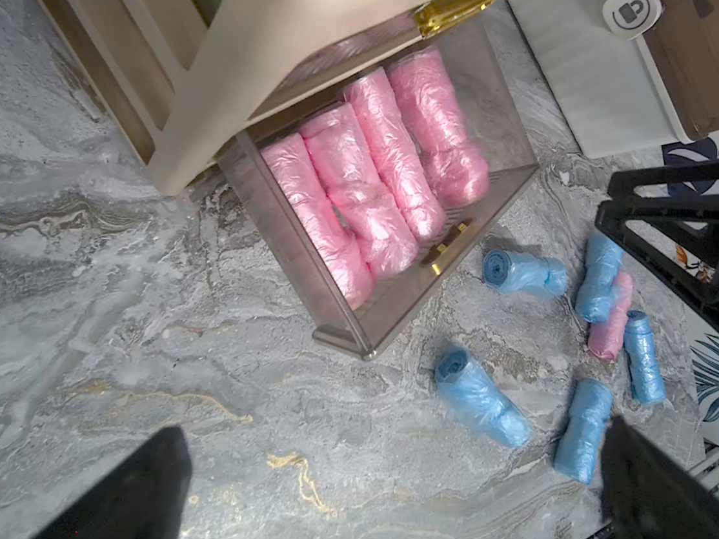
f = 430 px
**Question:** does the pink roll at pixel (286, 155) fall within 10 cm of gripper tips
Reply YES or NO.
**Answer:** NO

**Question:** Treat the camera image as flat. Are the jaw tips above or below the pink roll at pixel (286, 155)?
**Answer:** below

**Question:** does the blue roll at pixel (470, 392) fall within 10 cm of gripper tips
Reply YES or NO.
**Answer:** NO

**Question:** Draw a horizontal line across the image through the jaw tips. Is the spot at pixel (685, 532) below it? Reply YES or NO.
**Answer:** YES

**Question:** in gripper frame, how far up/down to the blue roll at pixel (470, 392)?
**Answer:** 22.1 cm down

